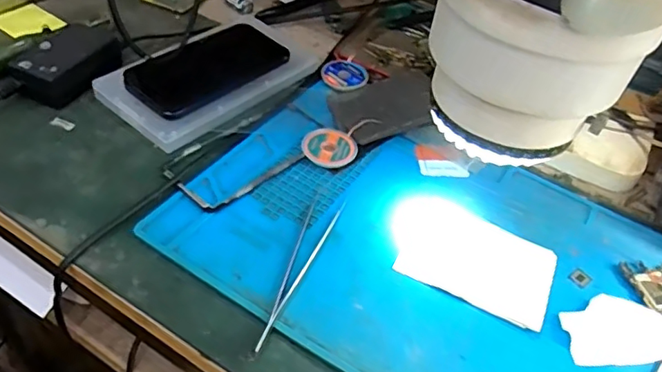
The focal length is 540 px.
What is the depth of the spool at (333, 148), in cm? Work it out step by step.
Edge pixels: (301, 148), (358, 148)
Real size across the line of sight ≈ 4.9 cm
Size in pixels = 358 − 301 = 57 px
Distance from the camera = focal length × real size ÷ size in pixels = 540 × 4.9 ÷ 57 = 46.4 cm
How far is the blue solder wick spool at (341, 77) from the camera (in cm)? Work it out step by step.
Edge pixels: (320, 75), (368, 75)
Real size across the line of sight ≈ 4.7 cm
Size in pixels = 368 − 320 = 48 px
Distance from the camera = focal length × real size ÷ size in pixels = 540 × 4.7 ÷ 48 = 52.9 cm
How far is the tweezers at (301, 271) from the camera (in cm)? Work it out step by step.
Edge pixels: (344, 202), (254, 351)
Real size across the line of sight ≈ 12.1 cm
Size in pixels = √((344 − 254)² + (351 − 202)²) = 174 px
Distance from the camera = focal length × real size ÷ size in pixels = 540 × 12.1 ÷ 174 = 37.6 cm
